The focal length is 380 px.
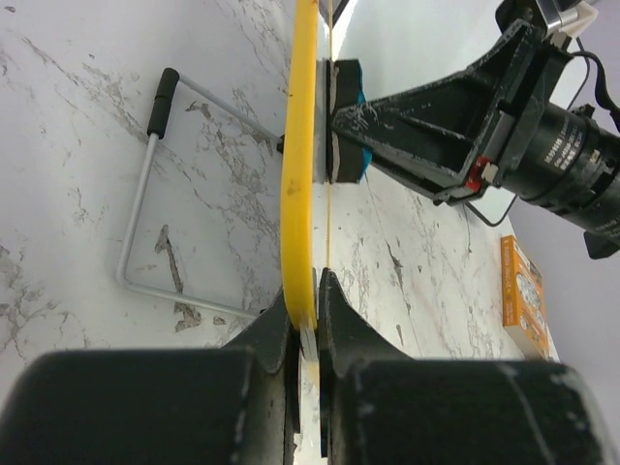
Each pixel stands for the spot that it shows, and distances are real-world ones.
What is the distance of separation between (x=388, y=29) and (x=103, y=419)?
430 millimetres

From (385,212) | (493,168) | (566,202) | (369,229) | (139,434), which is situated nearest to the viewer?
(139,434)

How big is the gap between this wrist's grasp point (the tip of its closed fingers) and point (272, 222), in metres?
0.15

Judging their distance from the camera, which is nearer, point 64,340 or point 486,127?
point 64,340

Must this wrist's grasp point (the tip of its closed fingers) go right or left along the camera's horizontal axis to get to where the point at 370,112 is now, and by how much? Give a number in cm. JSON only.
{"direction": "right", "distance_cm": 3.4}

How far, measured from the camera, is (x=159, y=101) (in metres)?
0.24

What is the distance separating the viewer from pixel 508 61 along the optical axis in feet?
0.69

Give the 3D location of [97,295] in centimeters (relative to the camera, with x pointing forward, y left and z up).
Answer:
(18.9, 11.0, -3.1)

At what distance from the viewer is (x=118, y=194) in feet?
0.70

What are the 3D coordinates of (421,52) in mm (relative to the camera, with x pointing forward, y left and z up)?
(421, -119, 202)

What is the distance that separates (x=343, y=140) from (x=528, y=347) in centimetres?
54.5

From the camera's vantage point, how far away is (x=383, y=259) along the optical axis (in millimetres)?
391

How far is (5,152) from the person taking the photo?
179 millimetres

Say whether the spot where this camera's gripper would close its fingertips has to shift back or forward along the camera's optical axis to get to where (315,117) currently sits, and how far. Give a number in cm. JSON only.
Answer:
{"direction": "back", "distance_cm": 6.2}

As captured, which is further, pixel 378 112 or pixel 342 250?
pixel 342 250

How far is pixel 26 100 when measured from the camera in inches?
7.56

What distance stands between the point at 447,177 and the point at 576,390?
0.615 feet

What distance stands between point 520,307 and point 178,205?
0.56 m

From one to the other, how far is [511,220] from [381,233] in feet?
1.84

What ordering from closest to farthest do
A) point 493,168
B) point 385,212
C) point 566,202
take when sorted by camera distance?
point 493,168
point 566,202
point 385,212

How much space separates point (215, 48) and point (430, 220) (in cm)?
33.5

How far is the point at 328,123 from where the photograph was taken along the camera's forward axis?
0.22 m

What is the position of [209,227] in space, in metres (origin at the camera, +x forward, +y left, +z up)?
(0.250, 0.070, 0.004)

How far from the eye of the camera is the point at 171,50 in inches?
10.70

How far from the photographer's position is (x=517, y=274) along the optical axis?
2.106ft

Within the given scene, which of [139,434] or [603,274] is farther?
[603,274]

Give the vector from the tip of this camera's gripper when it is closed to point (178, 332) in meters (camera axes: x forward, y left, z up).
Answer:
(0.064, 0.076, -0.037)
